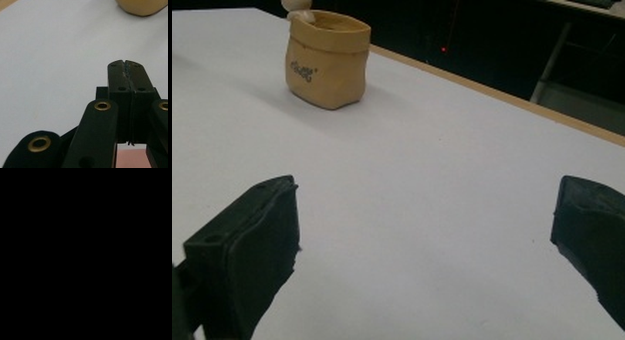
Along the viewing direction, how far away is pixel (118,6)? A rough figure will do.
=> It's about 25 cm away.
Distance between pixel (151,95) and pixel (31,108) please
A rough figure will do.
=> approx 14 cm
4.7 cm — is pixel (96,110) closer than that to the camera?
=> no
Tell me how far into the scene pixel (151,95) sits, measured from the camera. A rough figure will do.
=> 8 cm from the camera.
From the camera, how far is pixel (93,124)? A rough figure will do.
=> The depth is 7 cm.
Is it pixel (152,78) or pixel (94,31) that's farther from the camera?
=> pixel (94,31)
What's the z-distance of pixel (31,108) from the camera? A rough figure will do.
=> It's 19 cm away.
